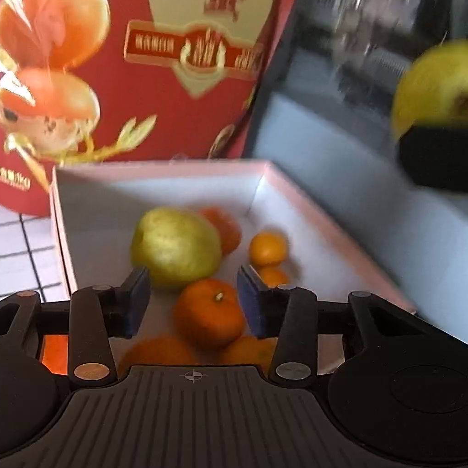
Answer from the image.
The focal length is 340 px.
[request] The box at [98, 202] would end up on which side, left or right, if the picture were turned through 180°?
A) right
B) left
[reply] A
[request] Say the box at [98, 202] is blown leftward. Does it drift toward the edge or the middle of the image?
A) the edge
B) the middle
[reply] A
